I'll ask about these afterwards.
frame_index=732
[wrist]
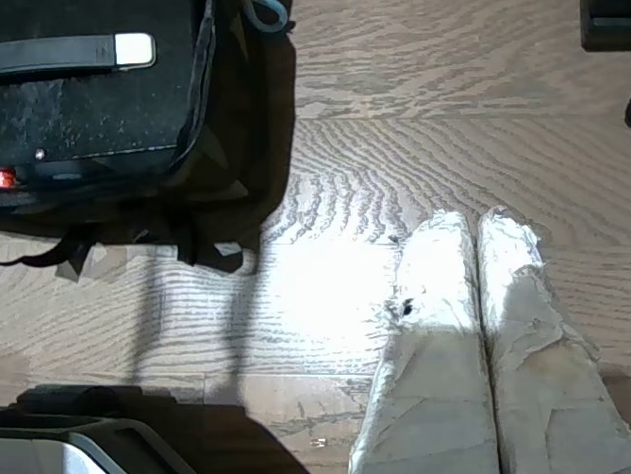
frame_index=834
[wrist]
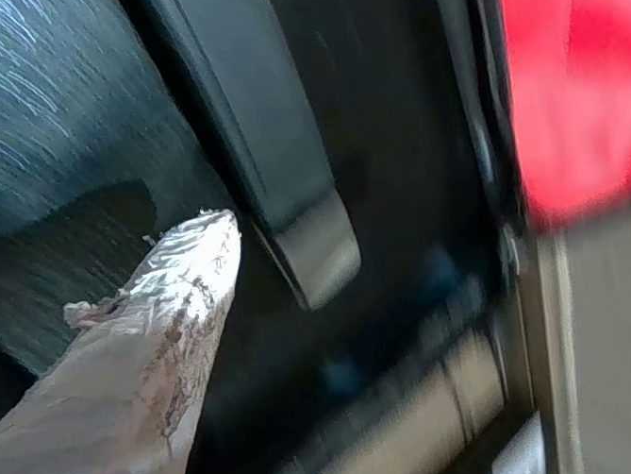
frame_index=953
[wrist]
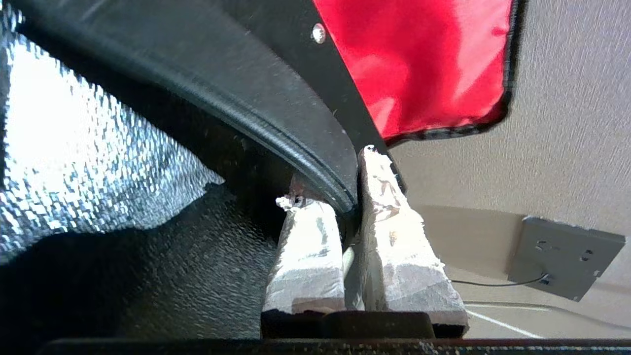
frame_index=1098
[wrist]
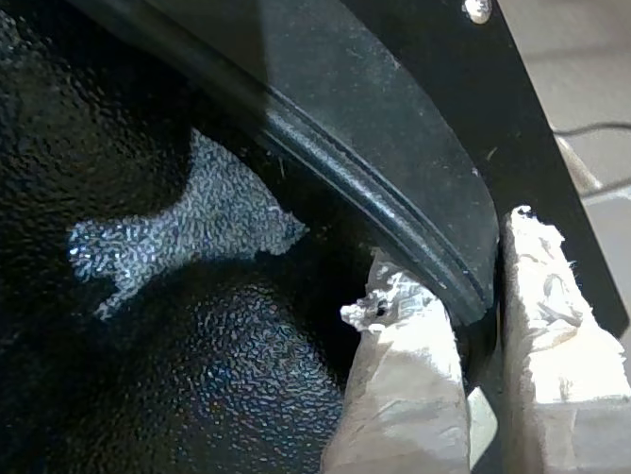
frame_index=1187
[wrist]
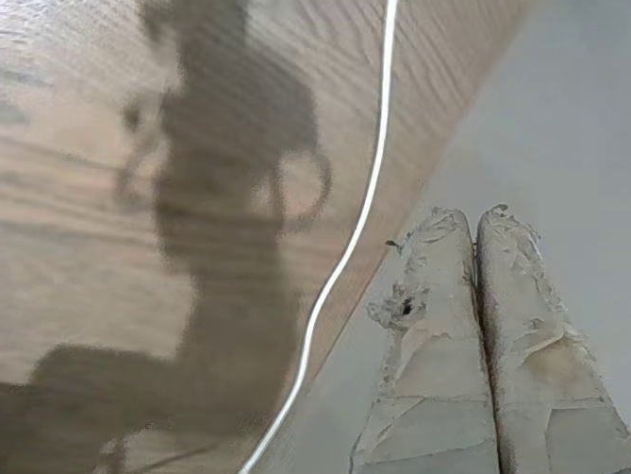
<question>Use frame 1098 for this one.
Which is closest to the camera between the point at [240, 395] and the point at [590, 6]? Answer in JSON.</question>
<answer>{"estimate": "point at [240, 395]"}</answer>
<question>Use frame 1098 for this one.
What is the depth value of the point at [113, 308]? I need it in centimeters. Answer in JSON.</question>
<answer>{"estimate_cm": 11.3}</answer>
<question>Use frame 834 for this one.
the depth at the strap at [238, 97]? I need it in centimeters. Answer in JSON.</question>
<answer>{"estimate_cm": 18.2}</answer>
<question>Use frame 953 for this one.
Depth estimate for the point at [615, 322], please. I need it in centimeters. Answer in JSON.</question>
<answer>{"estimate_cm": 47.4}</answer>
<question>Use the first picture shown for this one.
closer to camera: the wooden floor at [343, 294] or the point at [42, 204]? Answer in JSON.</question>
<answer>{"estimate": "point at [42, 204]"}</answer>
